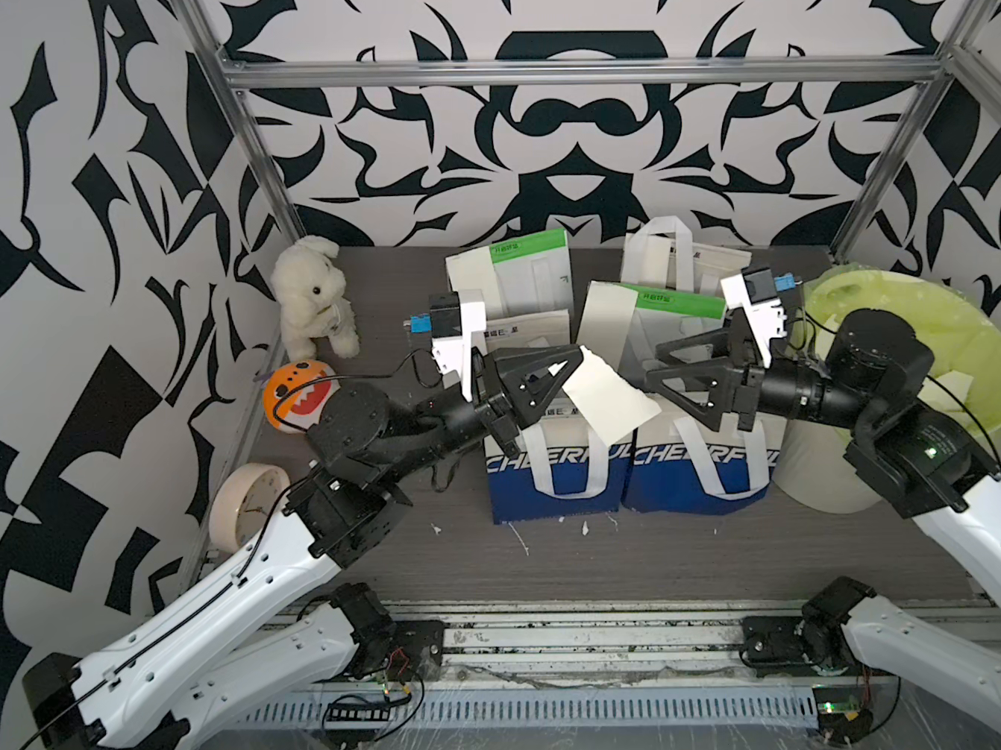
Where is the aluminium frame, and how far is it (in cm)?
(226, 72), 94.4 cm
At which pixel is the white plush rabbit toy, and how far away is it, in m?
(311, 285), 0.928 m
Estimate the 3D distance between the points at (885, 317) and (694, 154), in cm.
71.7
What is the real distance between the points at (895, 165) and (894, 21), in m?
0.278
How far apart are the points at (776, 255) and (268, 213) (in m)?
1.099
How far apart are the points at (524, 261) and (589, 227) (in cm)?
38.1
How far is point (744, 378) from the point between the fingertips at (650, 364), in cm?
9.4
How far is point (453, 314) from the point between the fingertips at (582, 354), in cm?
12.9
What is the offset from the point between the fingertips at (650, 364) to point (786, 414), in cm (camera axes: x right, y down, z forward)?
11.8, 4.2, -4.4
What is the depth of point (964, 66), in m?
0.895
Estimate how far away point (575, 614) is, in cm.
79.2
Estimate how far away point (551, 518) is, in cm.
85.6
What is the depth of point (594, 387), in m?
0.532
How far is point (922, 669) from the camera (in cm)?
55.7
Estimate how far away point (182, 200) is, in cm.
87.8
